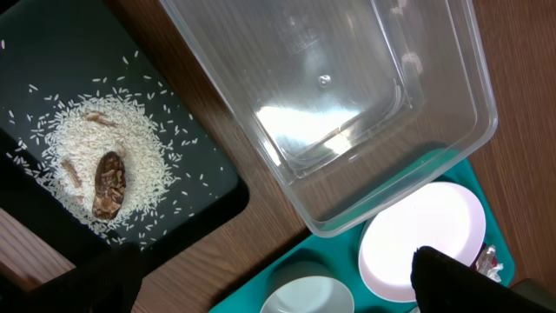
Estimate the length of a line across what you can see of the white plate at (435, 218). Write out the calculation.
True size ≈ 18.7 cm
Edges: (362, 279), (480, 203)
Apparent size = √((480 - 362)² + (279 - 203)²) = 140 px
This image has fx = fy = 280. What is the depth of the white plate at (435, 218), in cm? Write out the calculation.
Distance from the camera = focal length · true size / apparent size = 280 · 18.7 / 140 = 37.4 cm
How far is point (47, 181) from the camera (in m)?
0.282
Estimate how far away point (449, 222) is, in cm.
39.1
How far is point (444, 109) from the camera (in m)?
0.281
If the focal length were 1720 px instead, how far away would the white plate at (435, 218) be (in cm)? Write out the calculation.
Distance from the camera = focal length · true size / apparent size = 1720 · 18.7 / 140 = 229.7 cm
